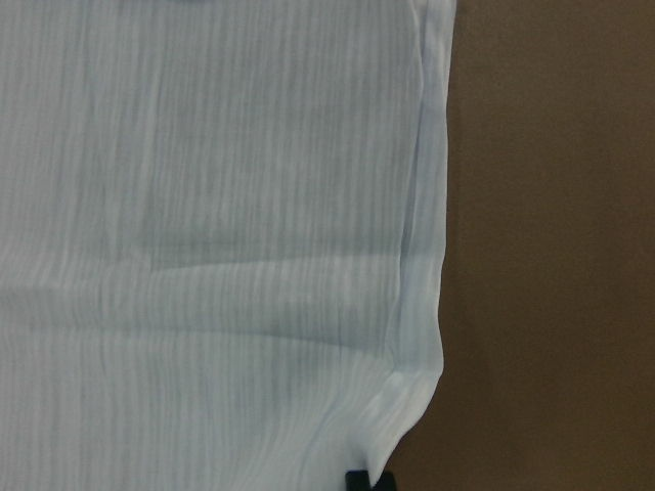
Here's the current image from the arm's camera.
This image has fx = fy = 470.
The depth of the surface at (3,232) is 21.3 centimeters.
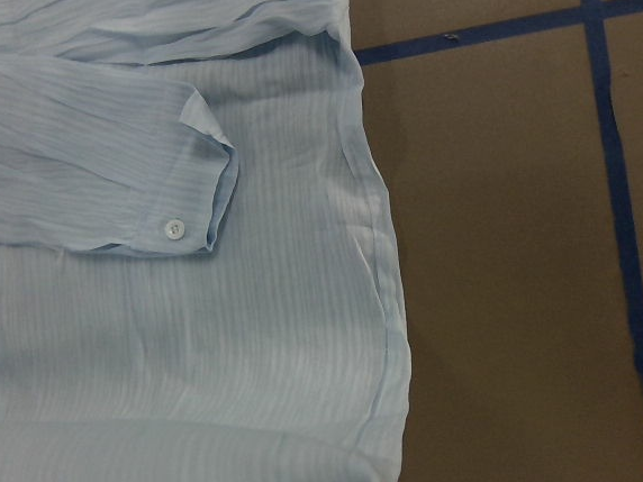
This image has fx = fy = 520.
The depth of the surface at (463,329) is 28.4 centimeters.
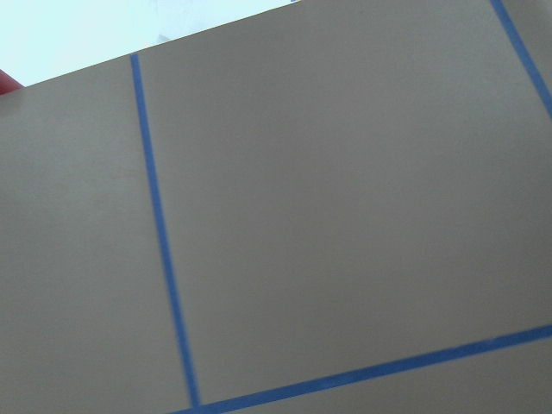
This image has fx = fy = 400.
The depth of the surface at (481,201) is 36.6 centimeters.
